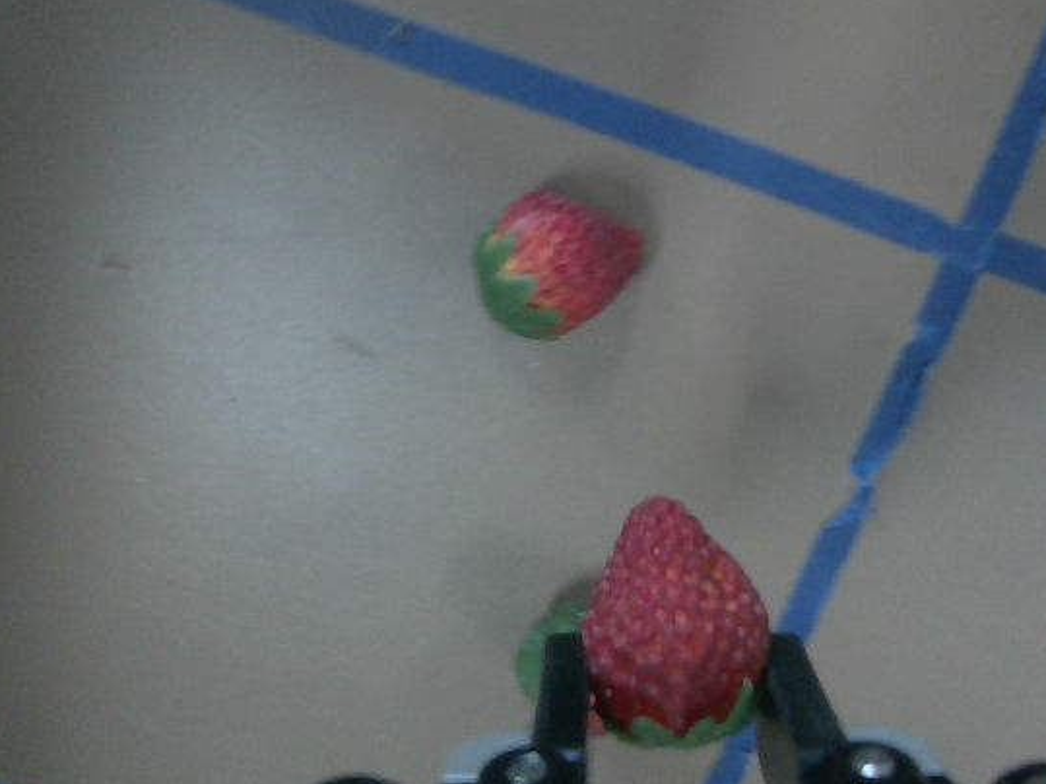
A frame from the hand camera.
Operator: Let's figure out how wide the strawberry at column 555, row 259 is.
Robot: roughly 2.8 cm
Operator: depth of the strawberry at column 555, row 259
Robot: Around 18.4 cm.
